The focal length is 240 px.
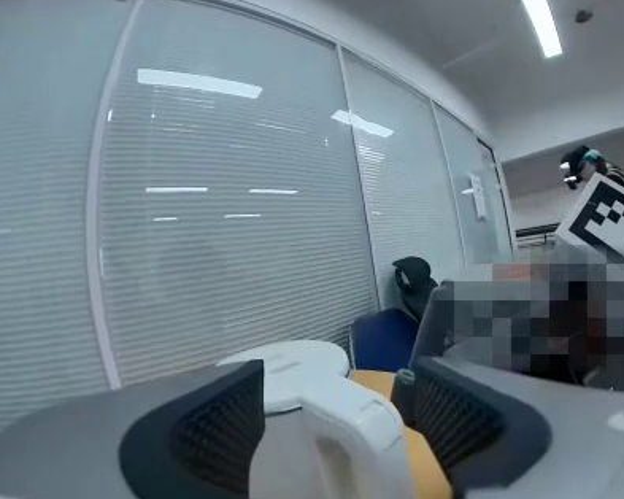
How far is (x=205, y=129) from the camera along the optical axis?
0.83 m

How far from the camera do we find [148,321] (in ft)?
2.21

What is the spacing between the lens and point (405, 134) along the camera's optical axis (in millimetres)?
1522

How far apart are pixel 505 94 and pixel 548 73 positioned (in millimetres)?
815

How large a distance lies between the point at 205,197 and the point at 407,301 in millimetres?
888

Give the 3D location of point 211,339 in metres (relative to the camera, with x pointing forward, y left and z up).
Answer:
(0.761, 0.337, -0.295)

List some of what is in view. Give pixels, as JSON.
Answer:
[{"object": "kettle", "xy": [323, 479]}]

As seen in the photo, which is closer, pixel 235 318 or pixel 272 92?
pixel 235 318

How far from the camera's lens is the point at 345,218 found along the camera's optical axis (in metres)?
1.12

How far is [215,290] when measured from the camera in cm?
79.3

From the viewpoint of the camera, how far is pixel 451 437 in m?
0.06

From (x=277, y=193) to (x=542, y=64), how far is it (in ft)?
14.55

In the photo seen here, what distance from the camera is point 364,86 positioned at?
1.35 m

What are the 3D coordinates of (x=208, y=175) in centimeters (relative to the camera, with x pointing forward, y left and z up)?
(82.3, 37.2, 25.9)

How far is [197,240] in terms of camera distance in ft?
2.57

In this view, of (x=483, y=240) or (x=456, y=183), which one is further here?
(x=483, y=240)

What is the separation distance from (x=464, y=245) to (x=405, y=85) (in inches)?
58.51

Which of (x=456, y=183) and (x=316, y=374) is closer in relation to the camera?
(x=316, y=374)
